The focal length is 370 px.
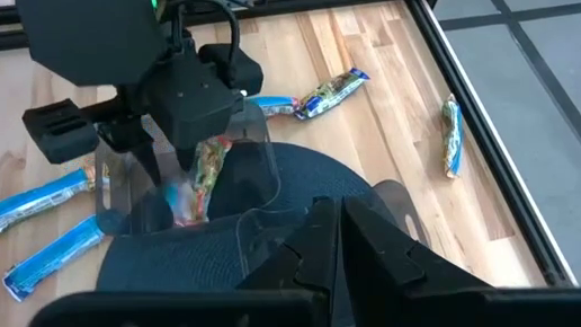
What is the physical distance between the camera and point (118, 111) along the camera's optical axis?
289 mm

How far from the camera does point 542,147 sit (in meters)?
1.517

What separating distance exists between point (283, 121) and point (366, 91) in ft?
0.463

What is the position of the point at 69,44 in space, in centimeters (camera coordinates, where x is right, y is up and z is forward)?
(-11.7, 6.3, 19.8)

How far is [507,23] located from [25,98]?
6.850 ft

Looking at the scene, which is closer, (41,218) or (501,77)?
(41,218)

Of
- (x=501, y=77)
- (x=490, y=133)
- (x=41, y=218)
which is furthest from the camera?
(x=501, y=77)

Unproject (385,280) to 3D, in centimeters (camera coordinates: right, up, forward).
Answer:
(1.7, -2.1, 6.6)

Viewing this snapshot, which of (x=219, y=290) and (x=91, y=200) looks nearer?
(x=219, y=290)

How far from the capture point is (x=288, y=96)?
560mm

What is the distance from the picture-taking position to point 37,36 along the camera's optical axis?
19.1 centimetres

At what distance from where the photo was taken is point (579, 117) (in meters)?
1.589

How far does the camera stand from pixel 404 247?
7.3 centimetres

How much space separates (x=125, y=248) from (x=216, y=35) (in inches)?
14.03

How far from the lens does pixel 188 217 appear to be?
45.6 cm

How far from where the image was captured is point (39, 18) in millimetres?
186

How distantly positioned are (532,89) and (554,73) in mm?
181

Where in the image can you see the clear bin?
(239, 161)
